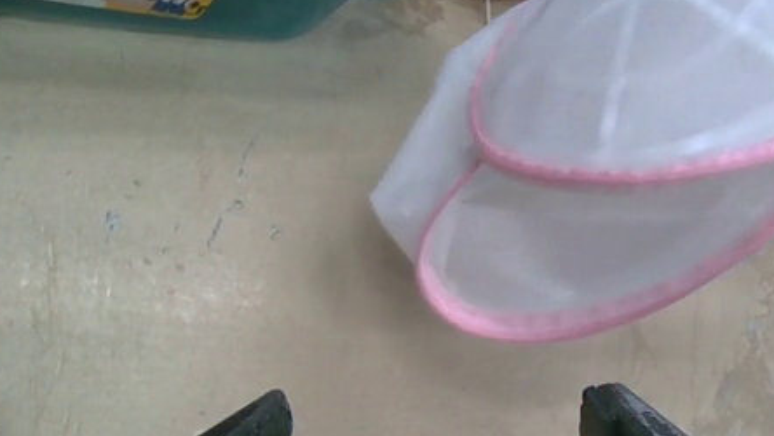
Should the end effector go left or right so it's aligned with the bag seen at (647, 112)?
right

Would a 0.06 meters advance of the TCP along its approach vector fall short of the bag seen at (647, 112)? Yes or no?
Yes

